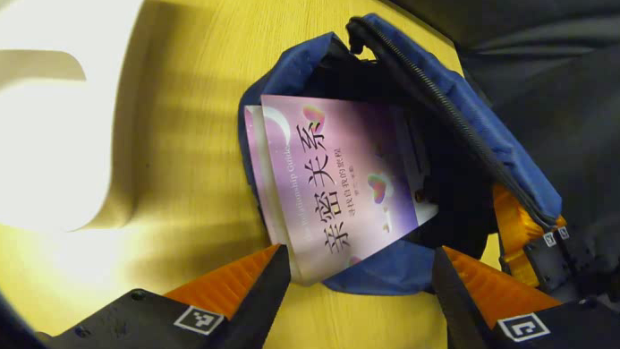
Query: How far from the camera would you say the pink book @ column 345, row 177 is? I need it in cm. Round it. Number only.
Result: 22
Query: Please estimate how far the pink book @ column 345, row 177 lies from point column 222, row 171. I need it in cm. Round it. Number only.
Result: 11
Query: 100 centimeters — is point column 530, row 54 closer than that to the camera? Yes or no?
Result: yes
